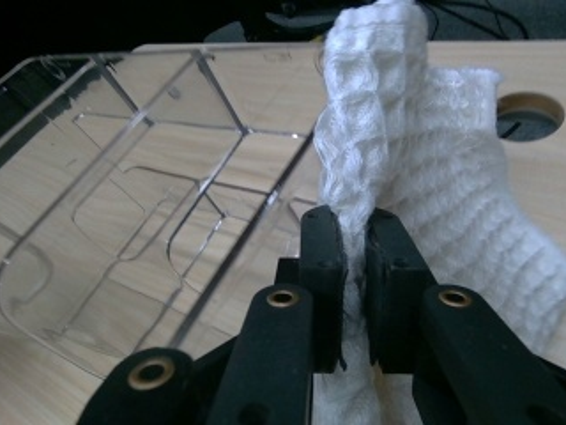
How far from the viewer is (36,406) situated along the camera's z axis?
27.5cm

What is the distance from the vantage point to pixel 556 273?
0.17m

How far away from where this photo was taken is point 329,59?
4.44 inches

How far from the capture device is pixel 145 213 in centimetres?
35.2

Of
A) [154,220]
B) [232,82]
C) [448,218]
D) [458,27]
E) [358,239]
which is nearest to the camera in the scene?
[358,239]

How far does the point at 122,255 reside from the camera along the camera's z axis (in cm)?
33.1

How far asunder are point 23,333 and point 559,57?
18.45 inches

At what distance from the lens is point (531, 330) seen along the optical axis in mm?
165

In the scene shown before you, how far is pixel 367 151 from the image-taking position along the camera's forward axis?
100mm

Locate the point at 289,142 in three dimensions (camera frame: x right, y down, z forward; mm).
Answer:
(6, -60, 334)

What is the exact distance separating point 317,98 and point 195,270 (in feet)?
0.62

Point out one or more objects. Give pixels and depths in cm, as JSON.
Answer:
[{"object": "cloth", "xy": [458, 177], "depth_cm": 15.9}]

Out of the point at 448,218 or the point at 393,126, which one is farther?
the point at 448,218

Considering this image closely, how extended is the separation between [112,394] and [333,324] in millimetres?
41

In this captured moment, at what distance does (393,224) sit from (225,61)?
0.43 m

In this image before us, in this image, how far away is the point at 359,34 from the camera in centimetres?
11.1

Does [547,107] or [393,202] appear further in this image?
[547,107]

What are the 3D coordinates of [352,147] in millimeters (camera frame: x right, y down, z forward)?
(19, -17, 100)
